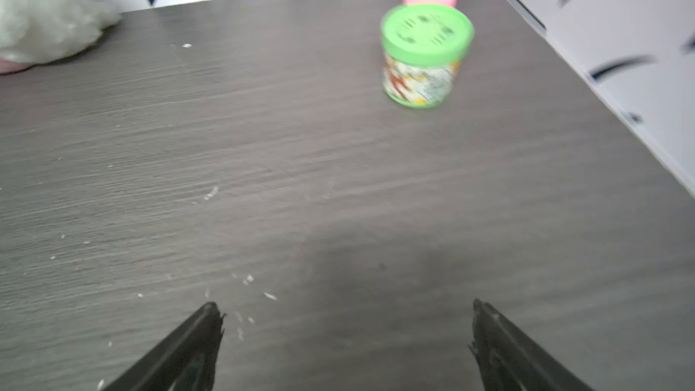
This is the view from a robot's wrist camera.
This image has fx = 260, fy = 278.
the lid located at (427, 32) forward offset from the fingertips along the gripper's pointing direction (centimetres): 16.1
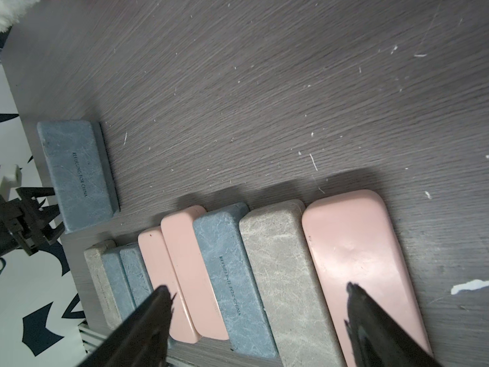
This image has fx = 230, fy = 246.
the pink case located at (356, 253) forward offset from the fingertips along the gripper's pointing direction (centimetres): 6.8
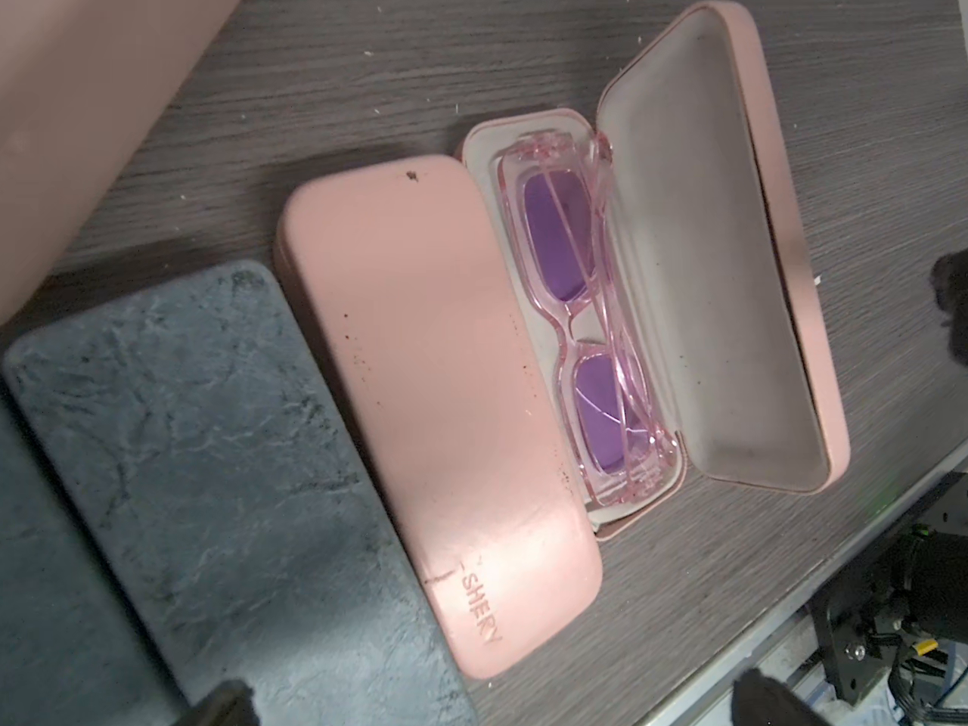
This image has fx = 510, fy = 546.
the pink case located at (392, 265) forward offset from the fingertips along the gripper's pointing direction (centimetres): 9.8
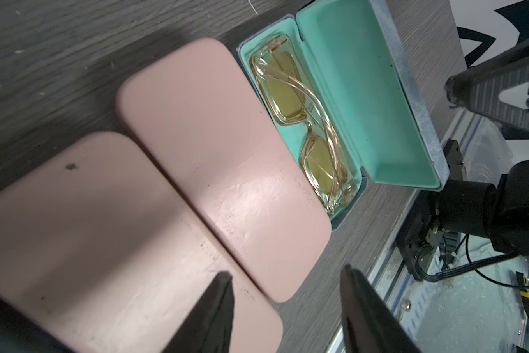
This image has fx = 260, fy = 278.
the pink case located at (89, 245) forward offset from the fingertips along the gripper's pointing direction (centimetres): 1.7
